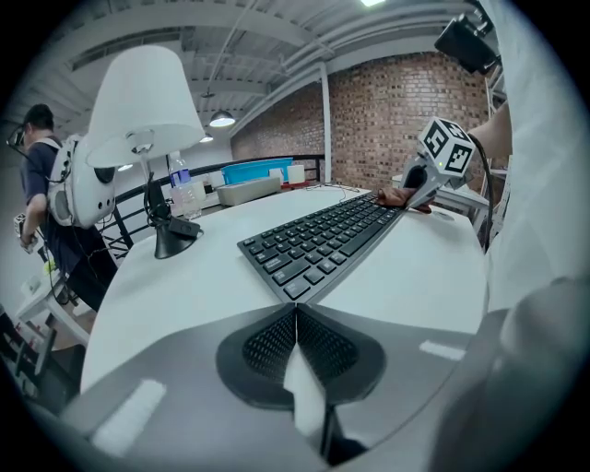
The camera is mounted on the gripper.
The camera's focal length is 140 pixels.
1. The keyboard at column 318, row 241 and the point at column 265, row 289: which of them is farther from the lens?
the keyboard at column 318, row 241
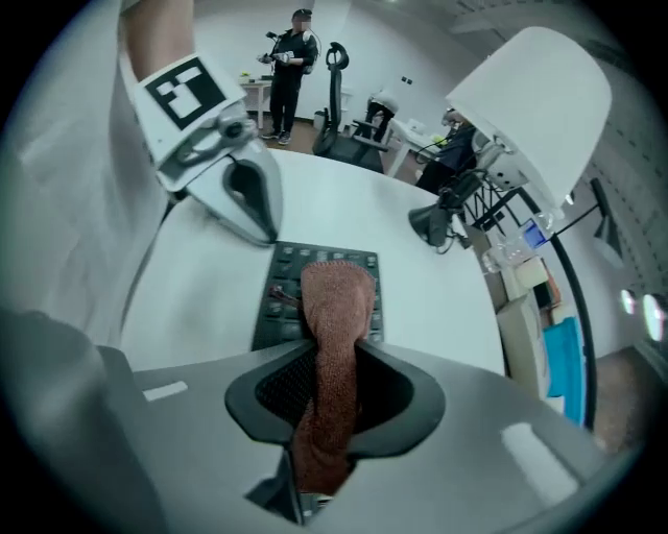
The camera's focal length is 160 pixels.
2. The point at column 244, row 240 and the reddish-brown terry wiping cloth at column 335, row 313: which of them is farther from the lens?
the point at column 244, row 240
